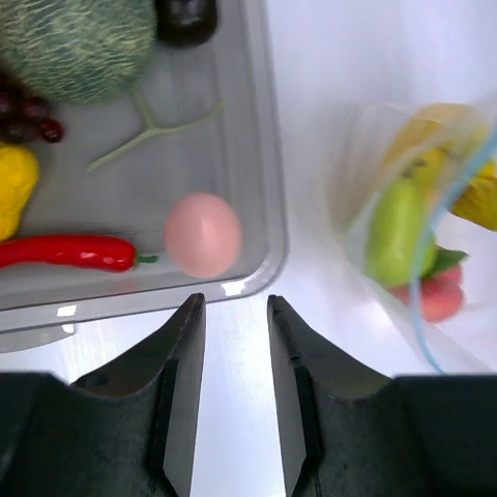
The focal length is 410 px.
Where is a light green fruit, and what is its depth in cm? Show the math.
Location: (399, 216)
Edge pixels: (381, 284), (408, 179)
Size in pixels = sqrt((408 - 381)**2 + (284 - 179)**2) = 108 px
Physical size ~ 8.3 cm
Distance = focal length * physical size / size in pixels = 410 * 8.3 / 108 = 31.5 cm
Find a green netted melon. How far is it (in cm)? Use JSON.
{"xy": [76, 51], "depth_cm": 26.2}
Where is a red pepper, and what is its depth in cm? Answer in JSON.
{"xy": [81, 251], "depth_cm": 34.0}
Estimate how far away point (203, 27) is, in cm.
33.8
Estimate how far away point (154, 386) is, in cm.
6.8
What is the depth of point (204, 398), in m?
0.403
